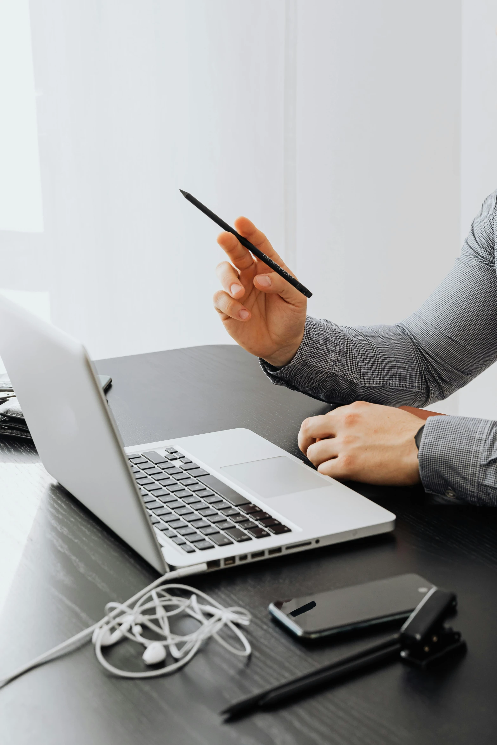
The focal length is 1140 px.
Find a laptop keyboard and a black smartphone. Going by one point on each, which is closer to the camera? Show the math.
Laptop keyboard: at (197, 504), depth ≈ 92.2 cm
Black smartphone: at (351, 605), depth ≈ 77.4 cm
Compare the depths: 77.4 < 92.2
Answer: black smartphone
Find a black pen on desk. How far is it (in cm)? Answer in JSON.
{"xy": [317, 677], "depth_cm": 70.6}
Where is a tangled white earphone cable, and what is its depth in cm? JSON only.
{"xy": [160, 626], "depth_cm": 76.6}
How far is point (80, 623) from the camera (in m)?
0.775
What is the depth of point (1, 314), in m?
0.918
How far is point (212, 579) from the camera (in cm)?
82.6
